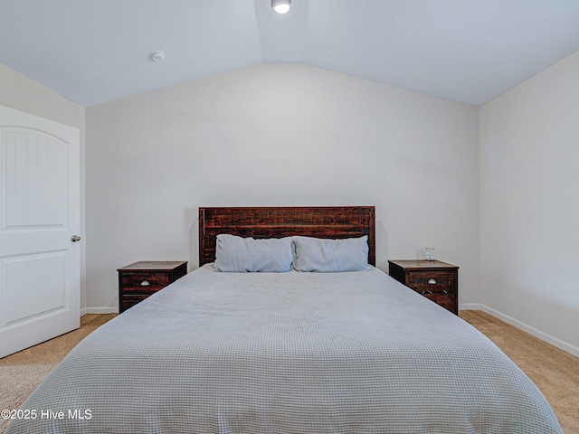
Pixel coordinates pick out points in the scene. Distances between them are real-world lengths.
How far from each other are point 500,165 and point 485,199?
40 centimetres

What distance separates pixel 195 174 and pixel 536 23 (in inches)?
123

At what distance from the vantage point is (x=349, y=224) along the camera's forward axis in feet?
11.4

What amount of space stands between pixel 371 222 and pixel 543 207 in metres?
1.47

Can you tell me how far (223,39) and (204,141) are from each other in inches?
41.2

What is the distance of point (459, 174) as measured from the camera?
12.0 feet

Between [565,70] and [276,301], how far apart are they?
111 inches

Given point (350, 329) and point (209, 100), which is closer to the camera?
point (350, 329)

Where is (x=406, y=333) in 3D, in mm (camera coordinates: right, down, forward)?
(500, 496, 1411)

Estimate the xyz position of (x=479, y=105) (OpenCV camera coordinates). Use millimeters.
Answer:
(2098, -1231, 3643)

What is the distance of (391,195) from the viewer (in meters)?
3.62

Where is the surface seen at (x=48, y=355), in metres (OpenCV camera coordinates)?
(-1.88, 1.09, 2.58)

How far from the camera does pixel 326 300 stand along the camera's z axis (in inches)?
78.0

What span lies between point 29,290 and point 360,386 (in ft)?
9.46

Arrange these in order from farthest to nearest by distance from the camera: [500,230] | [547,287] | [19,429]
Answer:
[500,230] → [547,287] → [19,429]

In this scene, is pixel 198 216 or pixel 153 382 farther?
pixel 198 216

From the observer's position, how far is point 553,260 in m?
2.71

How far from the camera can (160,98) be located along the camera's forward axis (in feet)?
11.8

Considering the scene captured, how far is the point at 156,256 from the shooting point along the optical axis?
11.7 feet

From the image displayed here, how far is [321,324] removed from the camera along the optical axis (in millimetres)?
1546

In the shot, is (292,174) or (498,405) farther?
(292,174)

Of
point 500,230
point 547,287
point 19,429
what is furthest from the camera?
point 500,230

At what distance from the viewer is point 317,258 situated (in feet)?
9.81
